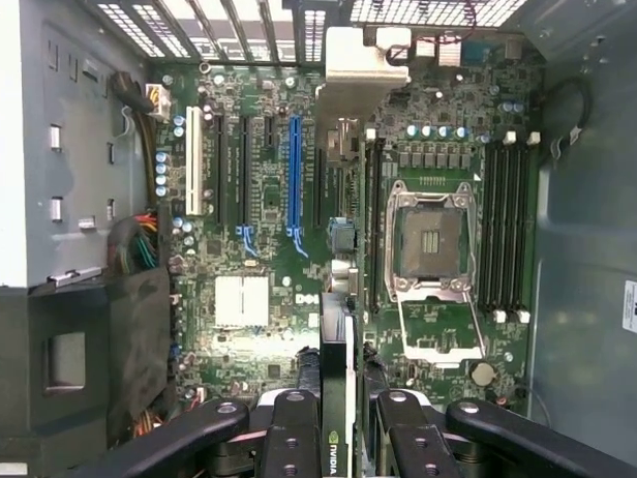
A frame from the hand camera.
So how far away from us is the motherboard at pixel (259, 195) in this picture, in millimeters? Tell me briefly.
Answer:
Roughly 339 millimetres.
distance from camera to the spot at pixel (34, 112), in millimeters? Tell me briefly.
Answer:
It's roughly 200 millimetres from the lens.
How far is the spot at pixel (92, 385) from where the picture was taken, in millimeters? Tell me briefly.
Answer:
It's about 222 millimetres away.
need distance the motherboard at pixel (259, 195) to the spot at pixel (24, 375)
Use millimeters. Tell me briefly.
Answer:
Close to 199 millimetres.
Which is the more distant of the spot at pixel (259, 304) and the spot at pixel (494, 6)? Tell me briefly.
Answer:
The spot at pixel (259, 304).
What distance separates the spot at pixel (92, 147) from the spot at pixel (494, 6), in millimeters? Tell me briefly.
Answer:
Best guess: 277 millimetres.
